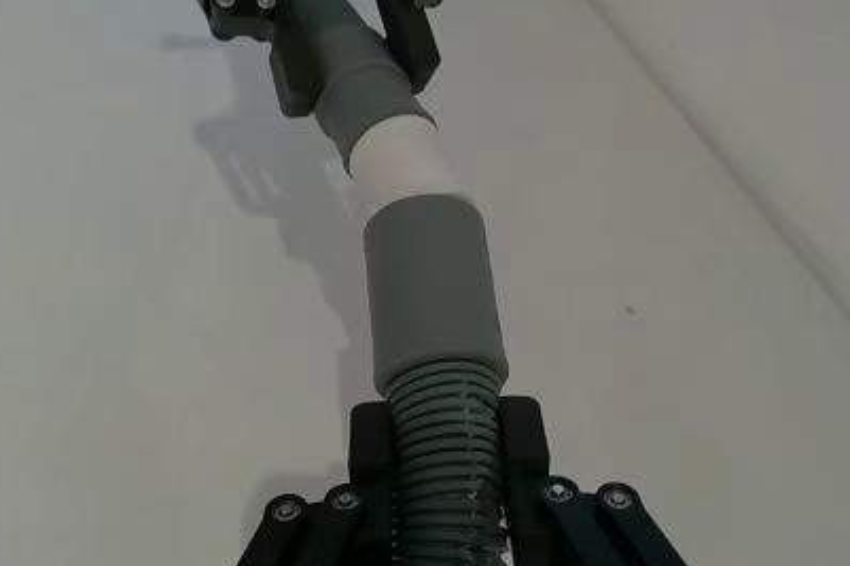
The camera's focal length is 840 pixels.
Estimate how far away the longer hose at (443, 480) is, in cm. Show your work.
Physical span: about 1.9 cm
Endpoints: (400, 481), (502, 480)
Apparent span = sqrt((502 - 400)^2 + (481 - 480)^2) = 102 px
Depth = focal length * physical span / apparent span = 840 * 1.9 / 102 = 15.6 cm
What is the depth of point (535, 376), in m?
0.389
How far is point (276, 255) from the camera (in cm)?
36.9
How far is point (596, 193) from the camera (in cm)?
47.7
